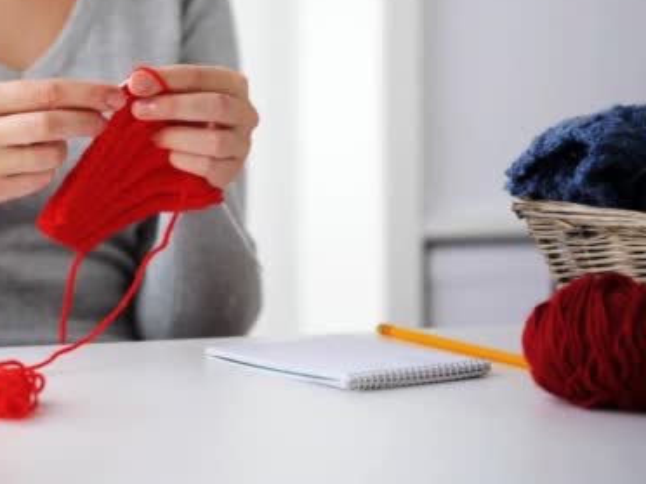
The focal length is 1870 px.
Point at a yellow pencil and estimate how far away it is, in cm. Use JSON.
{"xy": [452, 346], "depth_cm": 128.9}
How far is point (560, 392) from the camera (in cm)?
111.8
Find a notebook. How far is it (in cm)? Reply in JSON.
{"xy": [353, 359], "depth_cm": 120.4}
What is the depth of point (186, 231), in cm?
150.3
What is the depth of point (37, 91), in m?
1.217
